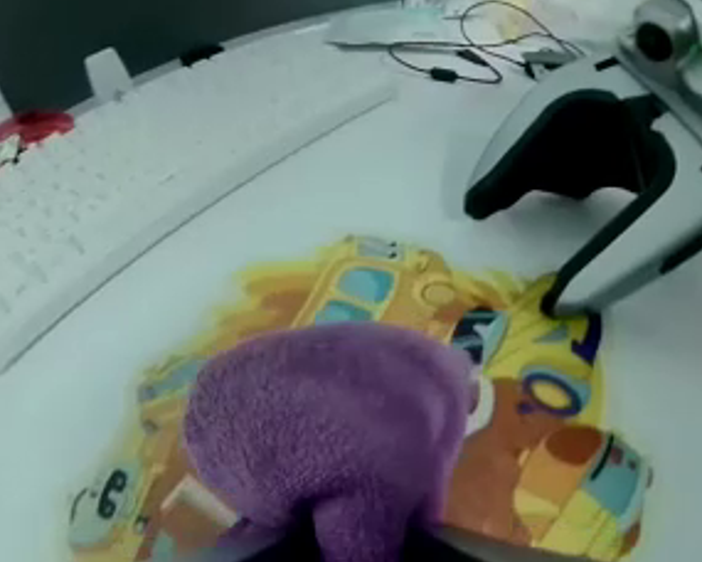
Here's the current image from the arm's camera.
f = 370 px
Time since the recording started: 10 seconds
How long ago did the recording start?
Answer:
10 seconds ago
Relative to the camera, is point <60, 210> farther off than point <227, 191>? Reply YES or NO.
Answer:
NO
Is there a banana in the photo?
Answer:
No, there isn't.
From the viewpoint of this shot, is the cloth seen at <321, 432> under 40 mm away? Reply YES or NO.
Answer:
NO
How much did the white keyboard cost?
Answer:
The photo can't show what the keyboard cost, so I can't tell.
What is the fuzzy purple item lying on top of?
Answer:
It is lying on a colourful cartoon picture with yellow vehicles.
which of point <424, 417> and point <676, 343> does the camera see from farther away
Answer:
point <676, 343>
